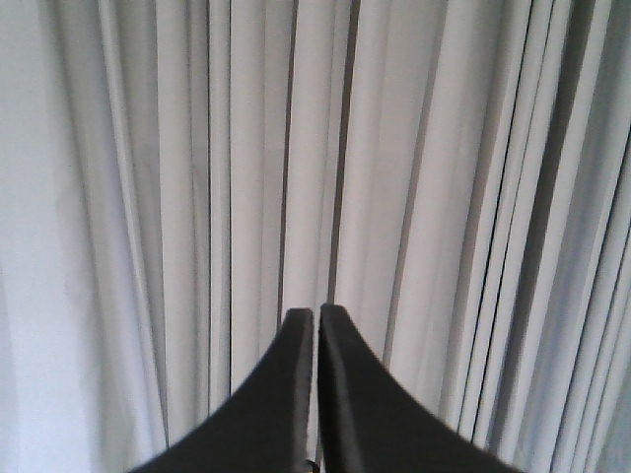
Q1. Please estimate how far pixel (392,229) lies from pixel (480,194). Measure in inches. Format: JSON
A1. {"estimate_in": 7.4}

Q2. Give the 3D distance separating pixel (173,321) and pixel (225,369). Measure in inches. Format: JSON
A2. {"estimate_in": 6.4}

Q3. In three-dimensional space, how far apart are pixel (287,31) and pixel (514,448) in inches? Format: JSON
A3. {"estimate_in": 43.5}

